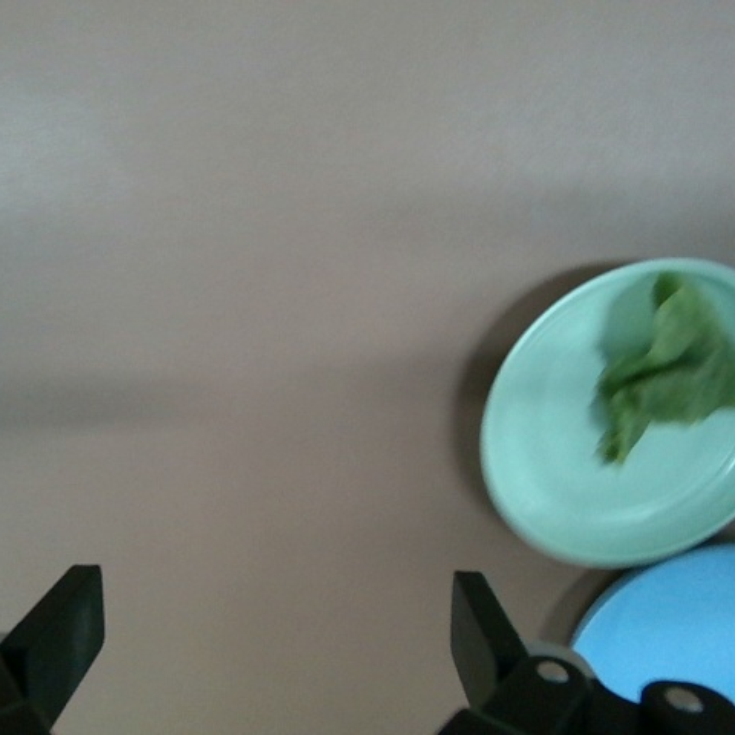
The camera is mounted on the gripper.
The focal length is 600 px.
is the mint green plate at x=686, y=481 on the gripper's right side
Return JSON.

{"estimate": true}

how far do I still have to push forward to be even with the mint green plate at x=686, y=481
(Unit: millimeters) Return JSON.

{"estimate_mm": 213}

